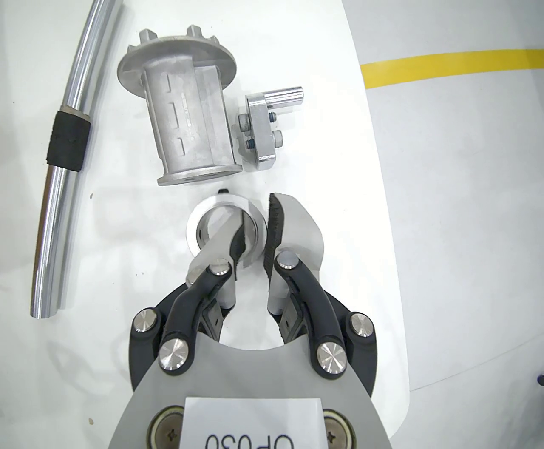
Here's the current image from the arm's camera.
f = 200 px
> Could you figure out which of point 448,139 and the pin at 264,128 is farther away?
Farther: point 448,139
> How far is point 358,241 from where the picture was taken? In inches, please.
I'd estimate 5.5 in.
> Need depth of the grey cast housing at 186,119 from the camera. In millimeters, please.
About 89 mm from the camera.
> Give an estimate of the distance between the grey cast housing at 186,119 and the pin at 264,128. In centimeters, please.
Somewhere around 4.0 cm.
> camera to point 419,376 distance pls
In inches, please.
The camera is 33.1 in from point 419,376.
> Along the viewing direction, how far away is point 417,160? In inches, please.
Close to 32.7 in.
